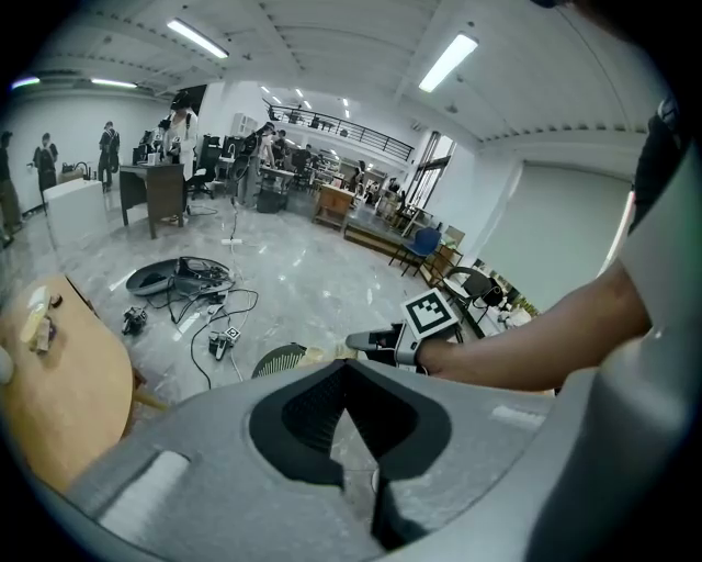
> The surface at (441, 318) or the basket seen at (282, 359), which one's closer? Answer in a sentence.
Of the basket seen at (282, 359) and the surface at (441, 318), the one in front from the camera's view is the surface at (441, 318).
> The surface at (369, 246): less than 5 m from camera? Yes or no?
yes
> Any idea how far the basket seen at (282, 359) is from the surface at (289, 126)? Answer in a sentence.
Measured in 3D, the distance from the basket seen at (282, 359) to the surface at (289, 126) is 5.60 m.
> How far into the scene is the surface at (336, 161), counting from the camera? Answer in a sentence.
From where the picture was taken, the surface at (336, 161) is about 4.04 m away.
> How far would I have to move to get from the surface at (369, 246) to the surface at (336, 161) in a straight line? Reply in plain English.
Straight-line distance, the surface at (369, 246) to the surface at (336, 161): 2.95 m.
> farther from camera: the surface at (261, 305) than the surface at (393, 265)? Yes or no?
no
